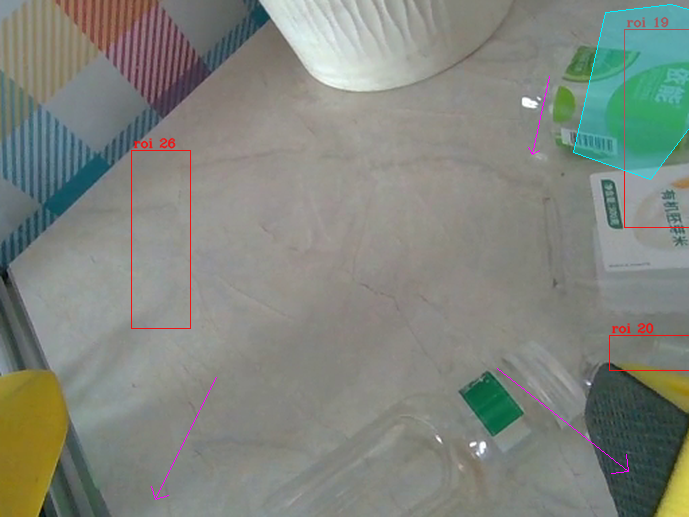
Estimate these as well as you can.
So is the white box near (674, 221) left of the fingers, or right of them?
Right
